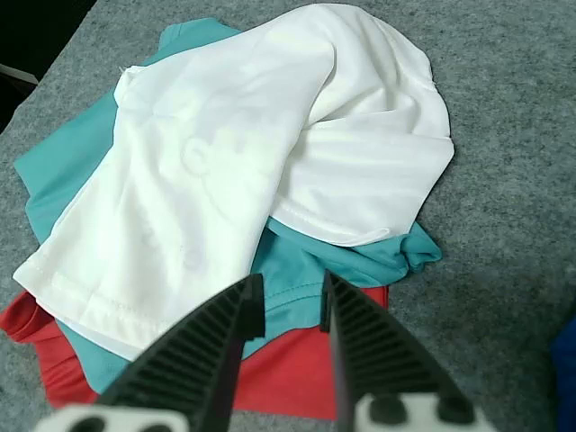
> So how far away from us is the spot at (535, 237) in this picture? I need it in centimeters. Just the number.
24.8
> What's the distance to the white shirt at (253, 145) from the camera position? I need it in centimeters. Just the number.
25.5
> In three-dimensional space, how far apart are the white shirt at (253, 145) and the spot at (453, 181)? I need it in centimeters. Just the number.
13.4
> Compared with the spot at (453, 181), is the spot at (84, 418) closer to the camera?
yes
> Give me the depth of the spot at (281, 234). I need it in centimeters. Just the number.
25.4
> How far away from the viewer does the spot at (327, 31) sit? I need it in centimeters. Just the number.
28.1
